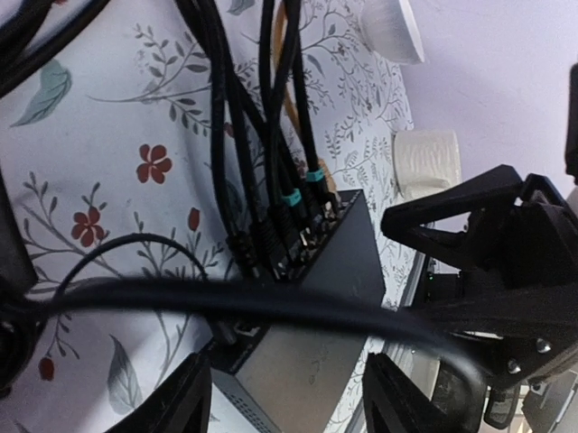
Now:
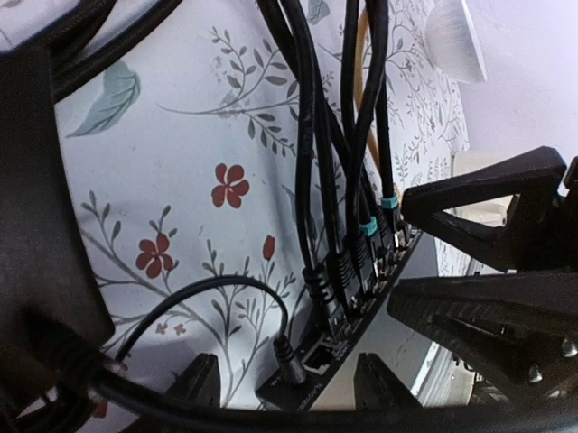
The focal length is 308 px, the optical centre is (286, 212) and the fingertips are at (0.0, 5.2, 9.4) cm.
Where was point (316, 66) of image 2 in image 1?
[227, 51]
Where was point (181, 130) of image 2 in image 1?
[108, 116]
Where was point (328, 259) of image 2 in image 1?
[251, 228]
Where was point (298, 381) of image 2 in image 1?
[230, 342]
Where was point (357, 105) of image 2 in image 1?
[273, 83]
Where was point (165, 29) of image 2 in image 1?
[94, 29]
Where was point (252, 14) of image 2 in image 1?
[173, 11]
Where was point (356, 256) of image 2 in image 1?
[279, 225]
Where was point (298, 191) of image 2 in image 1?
[214, 163]
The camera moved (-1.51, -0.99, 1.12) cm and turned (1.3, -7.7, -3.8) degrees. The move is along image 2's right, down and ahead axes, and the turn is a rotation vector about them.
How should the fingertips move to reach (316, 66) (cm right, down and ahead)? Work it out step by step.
Same point in image 1: (227, 51)
Lens distortion: too large to triangulate
Estimated depth ≈ 10.0 cm
Right of the camera ≈ 1.1 cm
Down from the camera ≈ -5.2 cm
Offset = (right, down, depth) - fingertips = (1.1, -5.2, 10.0) - (0.0, 5.2, 9.4) = (1.1, -10.4, 0.6) cm
Between the fingers? no
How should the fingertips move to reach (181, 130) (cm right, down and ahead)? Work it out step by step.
Same point in image 1: (108, 116)
Lens distortion: too large to triangulate
Estimated depth ≈ 9.2 cm
Right of the camera ≈ -3.3 cm
Down from the camera ≈ -2.6 cm
Offset = (right, down, depth) - fingertips = (-3.3, -2.6, 9.2) - (0.0, 5.2, 9.4) = (-3.3, -7.8, -0.2) cm
Between the fingers? no
